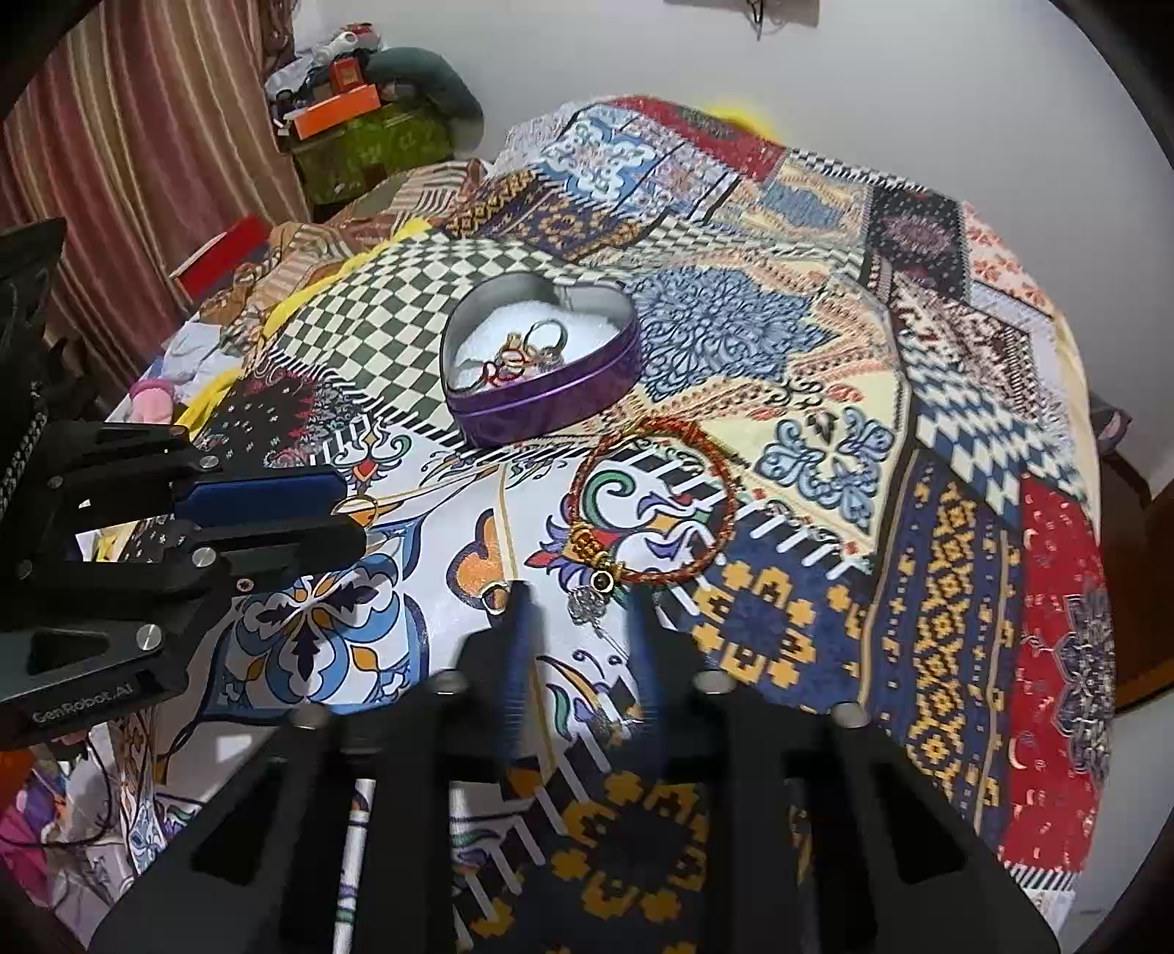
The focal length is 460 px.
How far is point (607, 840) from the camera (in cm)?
8.5
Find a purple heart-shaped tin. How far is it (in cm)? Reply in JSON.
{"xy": [557, 410], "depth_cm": 20.1}
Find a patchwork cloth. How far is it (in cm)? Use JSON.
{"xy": [954, 551], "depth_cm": 13.7}
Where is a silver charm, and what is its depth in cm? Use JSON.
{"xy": [587, 605], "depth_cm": 12.8}
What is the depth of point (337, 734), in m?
0.062
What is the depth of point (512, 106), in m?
1.127
